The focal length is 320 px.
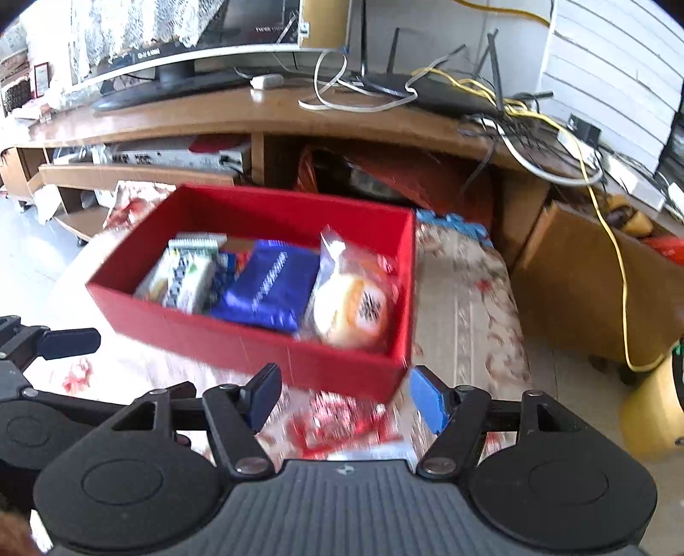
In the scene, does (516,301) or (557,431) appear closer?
(557,431)

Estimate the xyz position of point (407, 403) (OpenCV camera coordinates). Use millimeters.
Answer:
(52, 88, 252)

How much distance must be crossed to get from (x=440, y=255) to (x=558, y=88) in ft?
1.736

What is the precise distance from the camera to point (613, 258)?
32.0cm

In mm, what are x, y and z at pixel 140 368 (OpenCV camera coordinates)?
(-189, 66, 246)

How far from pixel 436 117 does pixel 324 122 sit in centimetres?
17.3

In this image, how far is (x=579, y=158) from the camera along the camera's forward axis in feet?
1.062

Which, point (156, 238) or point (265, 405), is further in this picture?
point (156, 238)

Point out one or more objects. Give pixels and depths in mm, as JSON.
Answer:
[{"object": "wooden TV stand", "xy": [273, 115], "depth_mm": 353}]

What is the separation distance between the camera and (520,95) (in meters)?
0.430

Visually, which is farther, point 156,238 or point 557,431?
point 156,238

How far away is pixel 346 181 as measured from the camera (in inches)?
19.44

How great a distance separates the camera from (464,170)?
49.3cm

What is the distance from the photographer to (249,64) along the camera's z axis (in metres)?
0.642

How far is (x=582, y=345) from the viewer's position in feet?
1.449

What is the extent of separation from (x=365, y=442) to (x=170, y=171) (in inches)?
17.59

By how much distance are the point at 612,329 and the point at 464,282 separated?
0.324 metres

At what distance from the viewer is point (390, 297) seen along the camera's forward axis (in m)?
0.253
